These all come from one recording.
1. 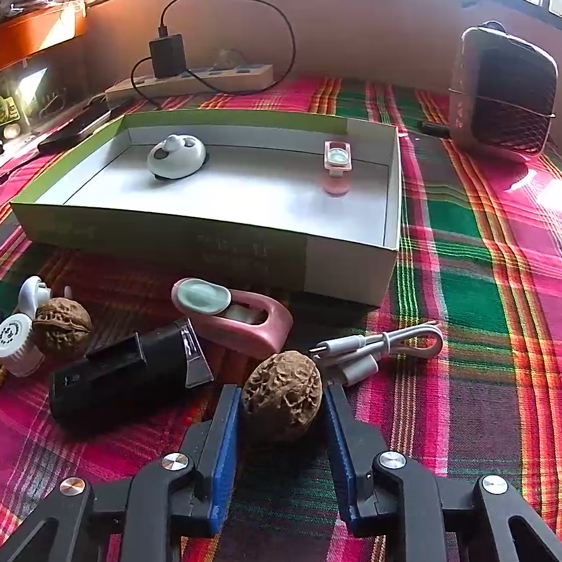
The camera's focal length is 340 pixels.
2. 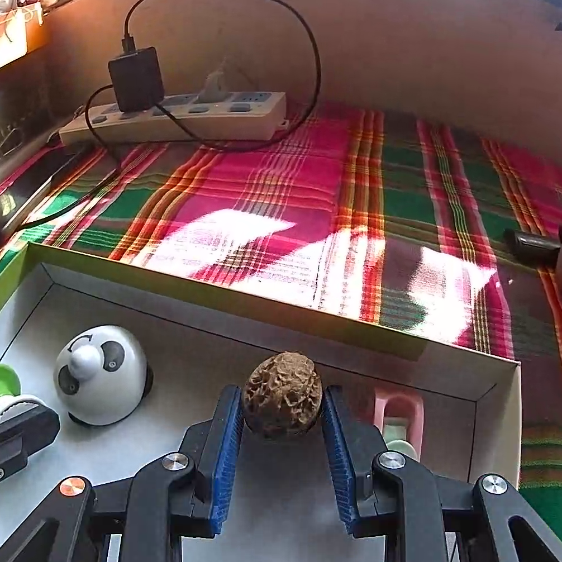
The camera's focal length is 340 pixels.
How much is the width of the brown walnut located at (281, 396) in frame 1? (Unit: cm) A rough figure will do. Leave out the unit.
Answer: 3
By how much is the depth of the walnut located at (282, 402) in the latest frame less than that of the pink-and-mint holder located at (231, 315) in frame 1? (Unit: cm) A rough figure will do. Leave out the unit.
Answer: 3
